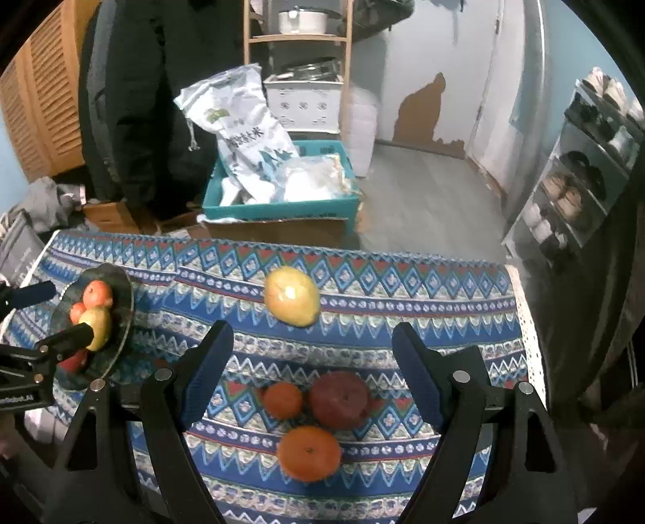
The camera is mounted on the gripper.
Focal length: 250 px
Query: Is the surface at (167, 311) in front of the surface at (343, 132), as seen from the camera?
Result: yes
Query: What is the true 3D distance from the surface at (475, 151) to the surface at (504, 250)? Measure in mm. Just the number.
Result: 852
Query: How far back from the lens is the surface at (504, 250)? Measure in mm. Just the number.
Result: 921
